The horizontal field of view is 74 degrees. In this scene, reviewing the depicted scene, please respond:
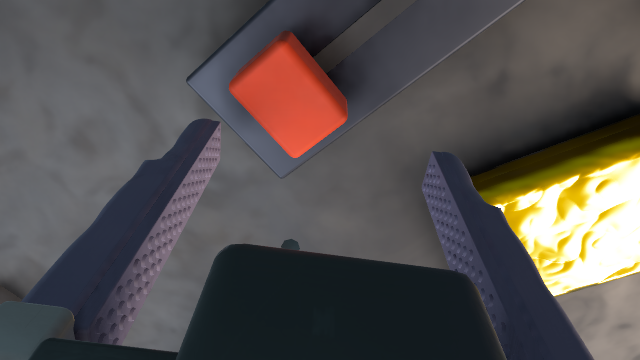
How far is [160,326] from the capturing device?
282 millimetres

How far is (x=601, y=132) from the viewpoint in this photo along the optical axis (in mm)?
196

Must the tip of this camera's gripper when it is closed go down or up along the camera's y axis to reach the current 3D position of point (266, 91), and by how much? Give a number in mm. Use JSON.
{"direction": "up", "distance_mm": 22}

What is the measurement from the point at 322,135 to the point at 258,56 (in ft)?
0.119

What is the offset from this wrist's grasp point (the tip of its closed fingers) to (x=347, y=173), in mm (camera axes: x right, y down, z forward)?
(12, 6, 53)

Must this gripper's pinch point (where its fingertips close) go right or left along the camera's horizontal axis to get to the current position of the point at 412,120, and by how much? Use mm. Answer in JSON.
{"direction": "right", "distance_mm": 43}

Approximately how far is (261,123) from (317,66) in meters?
0.031

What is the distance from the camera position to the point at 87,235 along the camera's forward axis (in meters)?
0.096

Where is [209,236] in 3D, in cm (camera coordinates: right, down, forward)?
(-6.3, 3.2, 24.4)

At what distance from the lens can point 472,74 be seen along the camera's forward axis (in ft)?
0.638

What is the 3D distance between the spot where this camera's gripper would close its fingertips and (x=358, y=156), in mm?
51

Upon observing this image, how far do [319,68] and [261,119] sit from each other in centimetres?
3.0

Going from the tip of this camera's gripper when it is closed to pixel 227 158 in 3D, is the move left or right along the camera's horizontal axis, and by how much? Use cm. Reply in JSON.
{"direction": "left", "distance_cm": 4.9}

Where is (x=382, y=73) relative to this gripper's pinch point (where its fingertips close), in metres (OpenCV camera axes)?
(0.023, -0.033, 0.002)

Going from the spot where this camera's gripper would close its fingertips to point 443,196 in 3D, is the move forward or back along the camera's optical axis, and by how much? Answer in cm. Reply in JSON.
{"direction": "back", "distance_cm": 2.4}

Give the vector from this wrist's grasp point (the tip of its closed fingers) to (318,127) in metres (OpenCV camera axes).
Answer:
(-0.002, -0.010, -0.010)

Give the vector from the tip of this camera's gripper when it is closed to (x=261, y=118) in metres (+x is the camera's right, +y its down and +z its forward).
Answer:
(-0.023, -0.013, -0.011)

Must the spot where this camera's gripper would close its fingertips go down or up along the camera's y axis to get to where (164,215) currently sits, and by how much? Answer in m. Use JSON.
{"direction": "down", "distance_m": 0.019}

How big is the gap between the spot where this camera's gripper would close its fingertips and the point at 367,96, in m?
0.031

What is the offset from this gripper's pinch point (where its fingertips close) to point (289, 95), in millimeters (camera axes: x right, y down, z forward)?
(-13, -20, -16)
